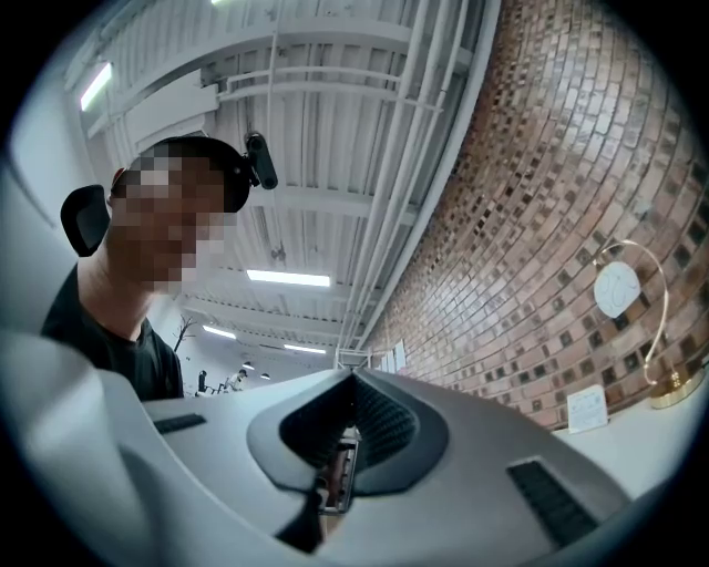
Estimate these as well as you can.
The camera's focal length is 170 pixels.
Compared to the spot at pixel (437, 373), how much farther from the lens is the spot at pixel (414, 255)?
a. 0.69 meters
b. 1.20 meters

a

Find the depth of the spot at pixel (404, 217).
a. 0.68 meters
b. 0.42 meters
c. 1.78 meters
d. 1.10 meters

c

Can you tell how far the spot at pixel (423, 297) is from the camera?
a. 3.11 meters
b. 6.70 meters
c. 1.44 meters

c

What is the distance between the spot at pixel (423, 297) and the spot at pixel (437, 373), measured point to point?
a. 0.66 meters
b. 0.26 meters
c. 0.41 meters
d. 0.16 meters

a

